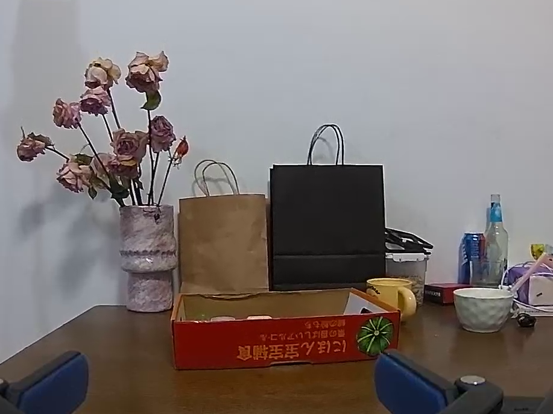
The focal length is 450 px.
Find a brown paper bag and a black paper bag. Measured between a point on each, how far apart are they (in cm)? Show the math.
Brown paper bag: at (223, 231), depth: about 103.9 cm
Black paper bag: at (327, 231), depth: about 98.0 cm
Gap across the image: about 22.9 cm
Depth gap = 103.9 - 98.0 = 5.9 cm
Straight-line distance = sqrt(gap across the image^2 + depth gap^2) = sqrt(22.9^2 + 5.9^2) = 23.6 cm
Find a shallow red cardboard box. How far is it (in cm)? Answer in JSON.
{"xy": [313, 326], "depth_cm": 61.3}
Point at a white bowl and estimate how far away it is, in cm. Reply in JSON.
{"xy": [481, 310], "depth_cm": 70.5}
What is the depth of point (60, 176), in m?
0.88
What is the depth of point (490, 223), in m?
1.04
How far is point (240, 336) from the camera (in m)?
0.61
